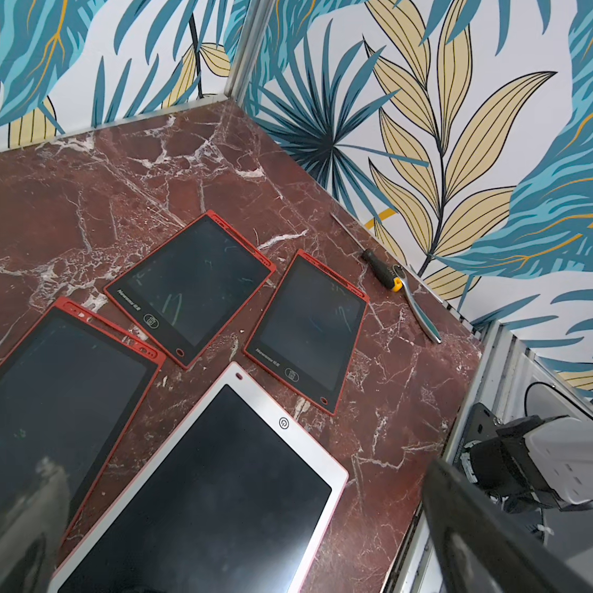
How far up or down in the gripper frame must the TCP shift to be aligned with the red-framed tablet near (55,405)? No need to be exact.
19 centimeters down.
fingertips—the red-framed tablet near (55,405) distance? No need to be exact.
34 centimeters.
